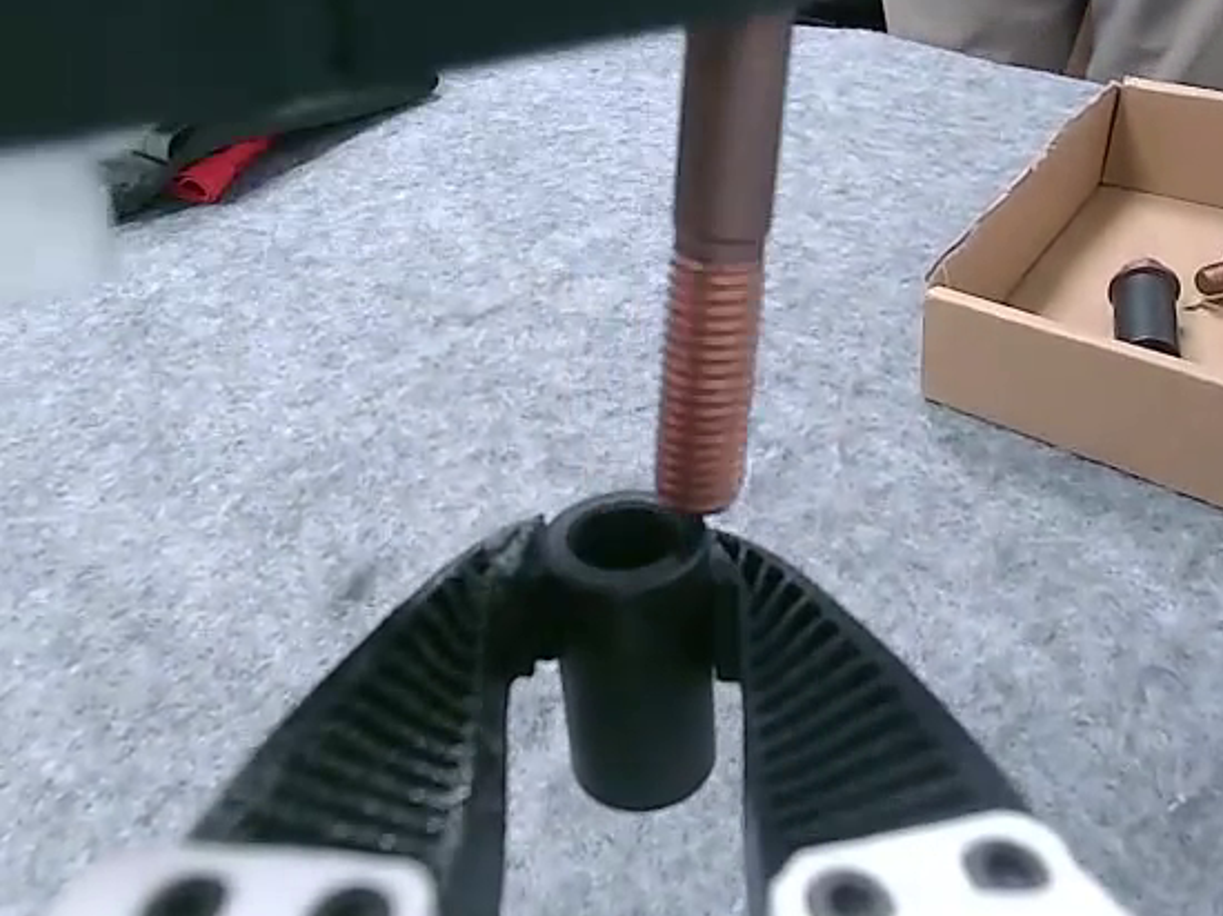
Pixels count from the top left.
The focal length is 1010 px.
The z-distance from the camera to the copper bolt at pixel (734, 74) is 10.2 centimetres.
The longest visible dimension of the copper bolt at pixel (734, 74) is 5.5 centimetres.
